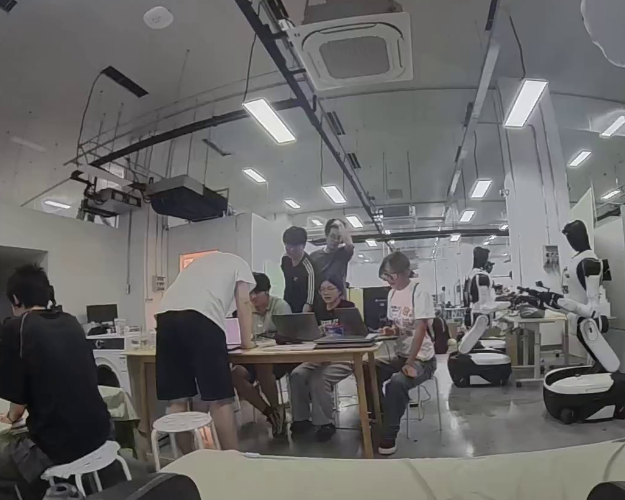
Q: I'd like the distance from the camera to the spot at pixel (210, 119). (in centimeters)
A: 486.3
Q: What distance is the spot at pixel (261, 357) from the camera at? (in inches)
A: 71.9
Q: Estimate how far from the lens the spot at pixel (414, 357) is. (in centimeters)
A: 205.2
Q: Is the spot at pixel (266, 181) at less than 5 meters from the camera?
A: No.
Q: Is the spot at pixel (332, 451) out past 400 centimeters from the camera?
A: No.
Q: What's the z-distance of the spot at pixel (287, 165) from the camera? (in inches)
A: 331.2
